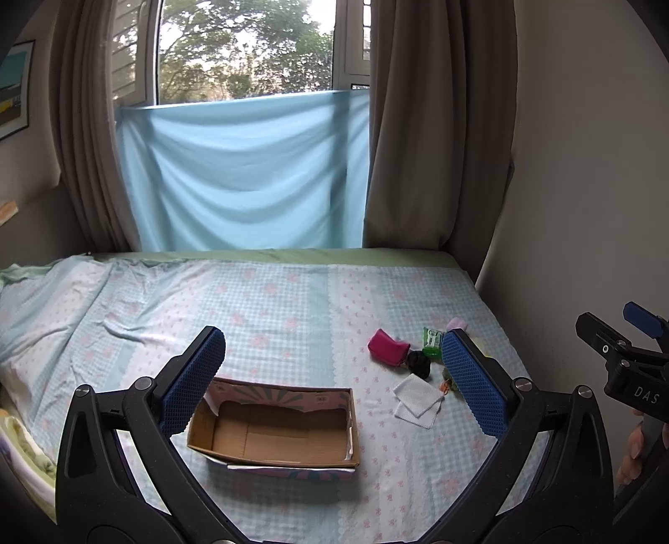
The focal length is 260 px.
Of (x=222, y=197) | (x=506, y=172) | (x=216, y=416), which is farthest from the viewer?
(x=222, y=197)

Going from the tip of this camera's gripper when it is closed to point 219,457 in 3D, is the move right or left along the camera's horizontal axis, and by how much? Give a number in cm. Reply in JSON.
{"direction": "left", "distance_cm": 20.5}

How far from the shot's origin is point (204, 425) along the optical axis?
1.297ft

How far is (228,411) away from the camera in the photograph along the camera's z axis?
474 mm

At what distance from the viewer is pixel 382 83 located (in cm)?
72.0

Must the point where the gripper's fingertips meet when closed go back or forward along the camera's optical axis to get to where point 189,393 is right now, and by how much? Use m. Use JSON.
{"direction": "back", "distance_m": 0.054}

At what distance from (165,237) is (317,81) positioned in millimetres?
1108

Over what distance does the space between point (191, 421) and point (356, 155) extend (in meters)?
1.089

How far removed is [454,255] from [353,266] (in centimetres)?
48.6

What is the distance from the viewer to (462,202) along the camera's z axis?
943 mm

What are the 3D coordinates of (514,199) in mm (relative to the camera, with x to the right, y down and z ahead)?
(695, -220, 810)

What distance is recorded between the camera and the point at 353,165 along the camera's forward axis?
108.4cm

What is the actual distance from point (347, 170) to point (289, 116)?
0.348 meters

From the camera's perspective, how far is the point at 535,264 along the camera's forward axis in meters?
0.703

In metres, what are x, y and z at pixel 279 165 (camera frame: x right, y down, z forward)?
(-0.238, -0.395, 1.057)

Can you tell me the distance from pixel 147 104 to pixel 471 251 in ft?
5.431

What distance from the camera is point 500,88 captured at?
660 mm

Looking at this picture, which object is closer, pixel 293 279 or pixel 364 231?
pixel 293 279

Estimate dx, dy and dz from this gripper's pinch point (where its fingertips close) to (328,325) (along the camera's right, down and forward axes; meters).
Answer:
(-0.018, 0.162, 0.592)

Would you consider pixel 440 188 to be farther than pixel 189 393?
Yes

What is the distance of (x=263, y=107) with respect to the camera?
2.988 ft

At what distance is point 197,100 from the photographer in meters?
0.867

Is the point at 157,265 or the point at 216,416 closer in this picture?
the point at 216,416

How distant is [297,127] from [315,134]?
0.083m

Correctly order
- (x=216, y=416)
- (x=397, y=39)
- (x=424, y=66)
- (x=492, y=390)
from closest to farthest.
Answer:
(x=492, y=390)
(x=216, y=416)
(x=397, y=39)
(x=424, y=66)

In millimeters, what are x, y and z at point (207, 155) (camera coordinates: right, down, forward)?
(-570, -455, 994)

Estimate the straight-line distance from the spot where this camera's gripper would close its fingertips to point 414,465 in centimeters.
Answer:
50.2
